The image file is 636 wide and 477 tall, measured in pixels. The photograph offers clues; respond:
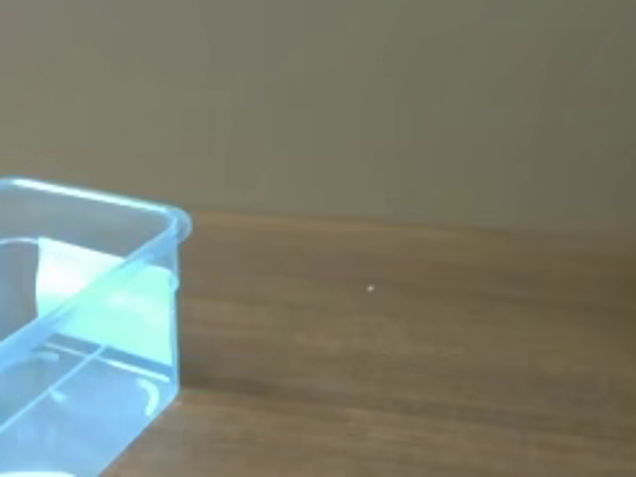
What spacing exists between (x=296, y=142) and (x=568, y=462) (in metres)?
0.324

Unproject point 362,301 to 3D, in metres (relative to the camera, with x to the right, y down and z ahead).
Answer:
(0.029, 0.040, 0.528)

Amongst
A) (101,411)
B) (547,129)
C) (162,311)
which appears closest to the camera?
(101,411)

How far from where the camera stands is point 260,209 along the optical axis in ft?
2.146

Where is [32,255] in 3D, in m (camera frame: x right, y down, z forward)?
(-0.156, 0.009, 0.459)

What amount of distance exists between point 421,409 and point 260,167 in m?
0.273

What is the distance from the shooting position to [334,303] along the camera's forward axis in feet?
1.720

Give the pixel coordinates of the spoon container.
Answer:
(52, 280)

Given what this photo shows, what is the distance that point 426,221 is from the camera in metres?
0.633

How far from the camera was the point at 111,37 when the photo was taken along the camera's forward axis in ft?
2.021

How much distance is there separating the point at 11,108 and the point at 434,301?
14.48 inches

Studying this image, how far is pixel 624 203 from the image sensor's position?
0.598m

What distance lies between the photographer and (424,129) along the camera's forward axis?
0.602m

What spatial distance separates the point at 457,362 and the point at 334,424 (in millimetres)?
89

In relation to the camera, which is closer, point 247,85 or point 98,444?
point 98,444

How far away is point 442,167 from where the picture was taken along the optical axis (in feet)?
2.008

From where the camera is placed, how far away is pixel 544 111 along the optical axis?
58.0 cm

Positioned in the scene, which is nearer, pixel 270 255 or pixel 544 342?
pixel 544 342
